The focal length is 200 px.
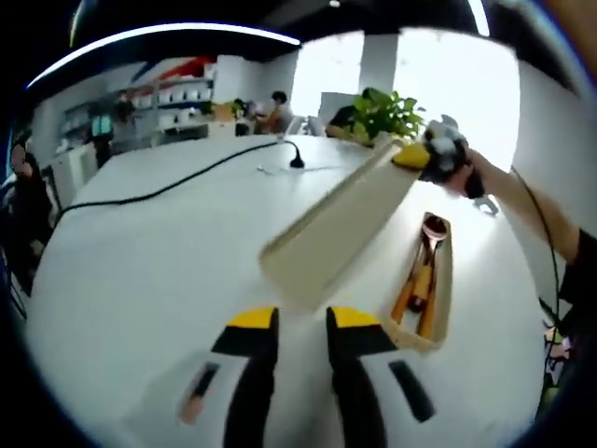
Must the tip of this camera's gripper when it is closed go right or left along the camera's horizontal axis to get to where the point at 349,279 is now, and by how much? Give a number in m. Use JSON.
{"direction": "right", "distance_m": 0.042}

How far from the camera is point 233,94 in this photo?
12.050 ft

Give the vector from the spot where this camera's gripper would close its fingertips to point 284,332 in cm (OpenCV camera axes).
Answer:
(-1.0, 2.2, -1.3)

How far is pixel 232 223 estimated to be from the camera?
0.211 metres

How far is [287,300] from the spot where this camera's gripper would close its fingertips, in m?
0.016

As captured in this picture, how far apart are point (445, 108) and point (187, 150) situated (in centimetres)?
260.1

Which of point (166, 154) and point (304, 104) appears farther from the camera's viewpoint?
point (304, 104)

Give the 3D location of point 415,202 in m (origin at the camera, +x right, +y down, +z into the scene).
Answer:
(0.239, -0.040, 0.369)

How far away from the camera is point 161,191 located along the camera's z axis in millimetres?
240

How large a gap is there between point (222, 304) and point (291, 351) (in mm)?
58

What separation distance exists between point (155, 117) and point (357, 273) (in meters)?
4.687

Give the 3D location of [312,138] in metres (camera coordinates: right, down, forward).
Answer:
(0.051, -0.475, 1.060)

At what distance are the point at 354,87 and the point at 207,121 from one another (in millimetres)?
2210

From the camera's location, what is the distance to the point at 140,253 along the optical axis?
140mm

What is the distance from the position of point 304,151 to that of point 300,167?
230mm

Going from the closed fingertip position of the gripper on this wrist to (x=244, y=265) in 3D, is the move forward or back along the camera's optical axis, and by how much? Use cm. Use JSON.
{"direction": "forward", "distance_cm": 3.5}

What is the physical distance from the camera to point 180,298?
11.5 cm

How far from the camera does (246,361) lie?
0.057m

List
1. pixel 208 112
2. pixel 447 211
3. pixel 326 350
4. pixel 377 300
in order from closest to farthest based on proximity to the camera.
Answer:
1. pixel 326 350
2. pixel 377 300
3. pixel 447 211
4. pixel 208 112

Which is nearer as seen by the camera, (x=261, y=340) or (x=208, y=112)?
(x=261, y=340)

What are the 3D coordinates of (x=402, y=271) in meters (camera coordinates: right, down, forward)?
(0.100, 0.051, 0.176)

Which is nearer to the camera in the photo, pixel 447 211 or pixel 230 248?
pixel 230 248

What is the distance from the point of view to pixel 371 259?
0.616 ft

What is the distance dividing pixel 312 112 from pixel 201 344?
373.6 centimetres

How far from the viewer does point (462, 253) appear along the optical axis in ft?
0.711

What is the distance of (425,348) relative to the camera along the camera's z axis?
0.088 metres

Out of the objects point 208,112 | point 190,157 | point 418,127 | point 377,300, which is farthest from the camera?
point 208,112
